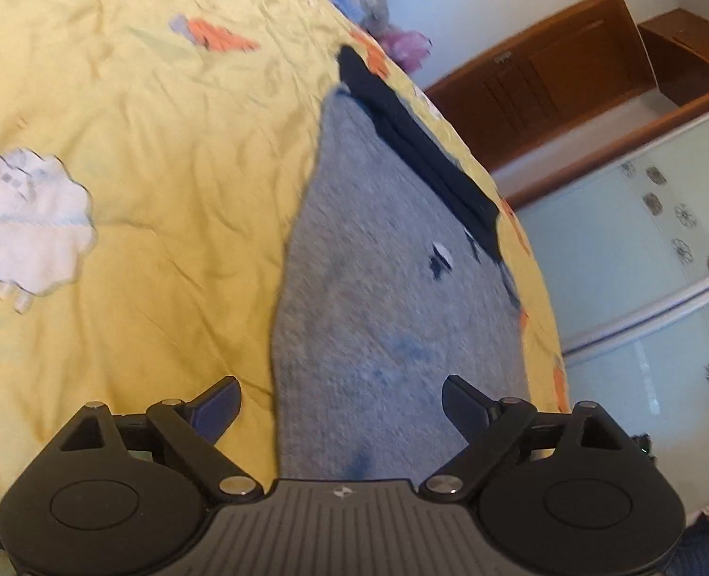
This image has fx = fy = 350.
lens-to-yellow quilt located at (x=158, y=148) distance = 6.3 inches.
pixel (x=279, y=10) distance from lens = 13.6 inches.
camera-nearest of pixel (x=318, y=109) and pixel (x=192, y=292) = Pixel (x=192, y=292).
